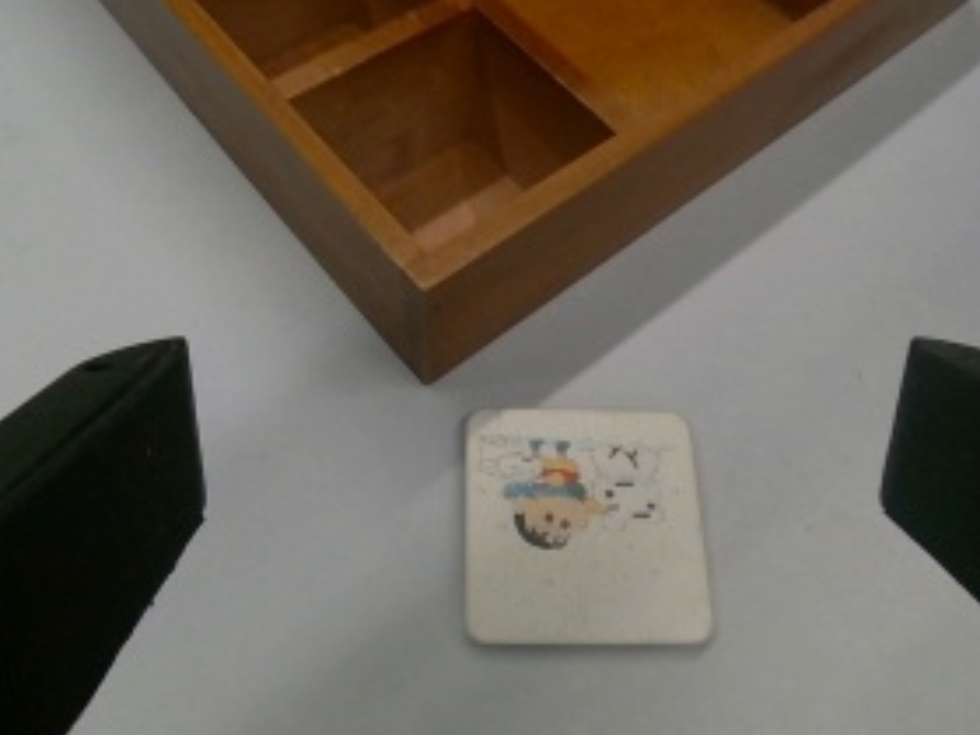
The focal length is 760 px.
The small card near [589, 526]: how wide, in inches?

2.3 in.

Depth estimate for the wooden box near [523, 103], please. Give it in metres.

0.204 m.

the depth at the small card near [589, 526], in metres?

0.184 m.

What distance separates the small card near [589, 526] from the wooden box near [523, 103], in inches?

4.4 in.

